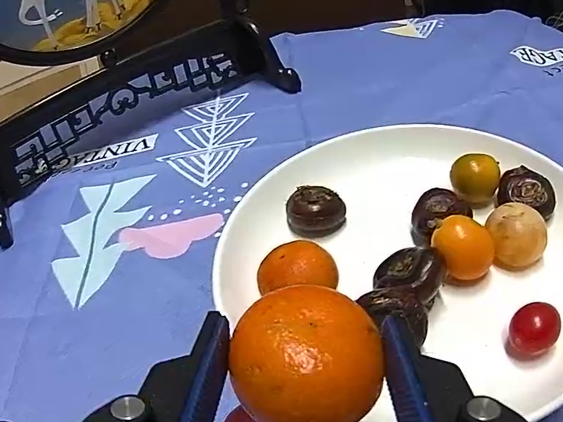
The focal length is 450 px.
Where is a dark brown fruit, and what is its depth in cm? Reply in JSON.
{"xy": [316, 210], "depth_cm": 30.1}
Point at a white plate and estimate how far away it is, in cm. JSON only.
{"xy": [384, 167], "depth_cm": 34.8}
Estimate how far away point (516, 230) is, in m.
0.25
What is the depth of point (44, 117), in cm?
42.7
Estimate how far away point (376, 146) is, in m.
0.35
